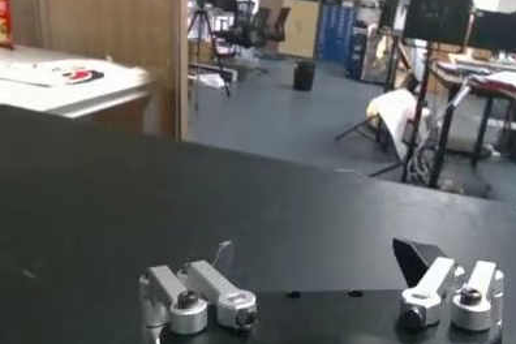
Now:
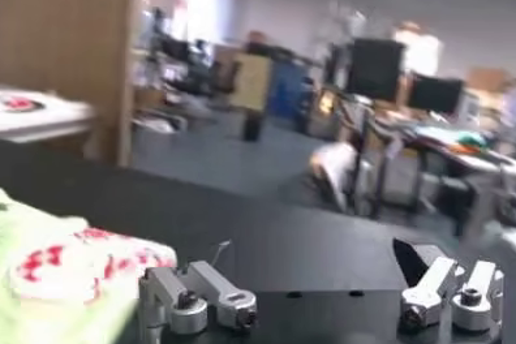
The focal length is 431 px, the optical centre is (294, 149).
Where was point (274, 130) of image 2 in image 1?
[326, 78]
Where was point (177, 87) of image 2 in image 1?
[227, 39]
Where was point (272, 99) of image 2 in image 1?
[323, 45]
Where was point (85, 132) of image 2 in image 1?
[144, 97]
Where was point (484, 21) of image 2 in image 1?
out of view
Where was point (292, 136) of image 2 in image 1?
[345, 82]
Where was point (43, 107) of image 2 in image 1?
[102, 76]
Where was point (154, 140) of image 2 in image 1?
[207, 94]
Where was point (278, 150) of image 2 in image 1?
[331, 98]
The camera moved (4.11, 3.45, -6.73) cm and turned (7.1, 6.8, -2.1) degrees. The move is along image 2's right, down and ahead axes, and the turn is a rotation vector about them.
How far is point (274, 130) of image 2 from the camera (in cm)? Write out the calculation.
In image 1: (326, 78)
Lens distortion: small
Corrected for the turn = (326, 78) rotated by (-7.1, -6.8, 2.1) degrees = (276, 132)
Parallax in x = 276 - 274 = 2 px, too small to triangulate
Depth ≈ 669.9 cm
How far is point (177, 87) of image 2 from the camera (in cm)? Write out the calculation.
In image 1: (227, 39)
Lens distortion: small
Corrected for the turn = (227, 39) rotated by (-7.1, -6.8, 2.1) degrees = (179, 89)
Parallax in x = 179 - 177 = 2 px, too small to triangulate
Depth ≈ 651.9 cm
